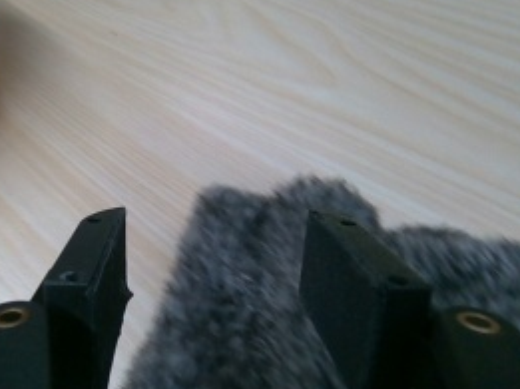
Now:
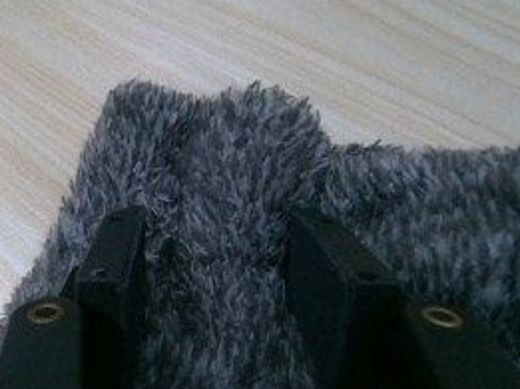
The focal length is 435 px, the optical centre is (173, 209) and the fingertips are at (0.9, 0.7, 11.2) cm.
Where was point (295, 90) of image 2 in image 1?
[368, 175]
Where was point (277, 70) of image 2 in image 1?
[351, 157]
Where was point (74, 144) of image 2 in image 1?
[178, 224]
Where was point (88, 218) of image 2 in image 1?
[187, 298]
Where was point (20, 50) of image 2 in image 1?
[129, 139]
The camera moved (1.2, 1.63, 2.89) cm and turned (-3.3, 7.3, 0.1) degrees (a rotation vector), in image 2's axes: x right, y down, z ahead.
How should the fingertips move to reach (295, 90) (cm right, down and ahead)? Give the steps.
In image 1: (368, 175)
Lens distortion: small
Corrected for the turn = (368, 175) rotated by (3.3, -7.3, -0.1) degrees = (306, 152)
Shift in y = 152 - 90 = 62 px
Pixels from centre = 152 - 209 = -57 px
Depth = (focal length · move down - pixels from centre · move ahead) / shift = (435 · 1.63 - (-57) · 2.89) / 62 = (709.05 - (-164.73)) / 62 = 873.78 / 62 = 14.1 cm
Right of the camera = (x - centre x) · depth / focal length = (295 - 173) · 14.1 / 435 = 4.0 cm
Down from the camera = (y - centre y) · depth / focal length = (90 - 209) · 14.1 / 435 = -3.9 cm
From the fingertips = (right, down, depth) - fingertips = (4.0, -3.9, 14.1) - (0.9, 0.7, 11.2) = (3.1, -4.6, 2.9) cm
Between the fingers? no
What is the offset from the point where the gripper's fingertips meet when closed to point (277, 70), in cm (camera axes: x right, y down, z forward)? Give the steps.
In image 1: (351, 157)
Lens distortion: small
Corrected for the turn = (351, 157) rotated by (3.3, -7.3, -0.1) degrees = (290, 134)
Shift in y = 134 - 70 = 64 px
Pixels from centre = 134 - 209 = -75 px
Depth = (focal length · move down - pixels from centre · move ahead) / shift = (435 · 1.63 - (-75) · 2.89) / 64 = (709.05 - (-216.75)) / 64 = 925.8 / 64 = 14.5 cm
Right of the camera = (x - centre x) · depth / focal length = (277 - 173) · 14.5 / 435 = 3.5 cm
Down from the camera = (y - centre y) · depth / focal length = (70 - 209) · 14.5 / 435 = -4.6 cm
From the fingertips = (right, down, depth) - fingertips = (3.5, -4.6, 14.5) - (0.9, 0.7, 11.2) = (2.6, -5.3, 3.3) cm
Between the fingers? no
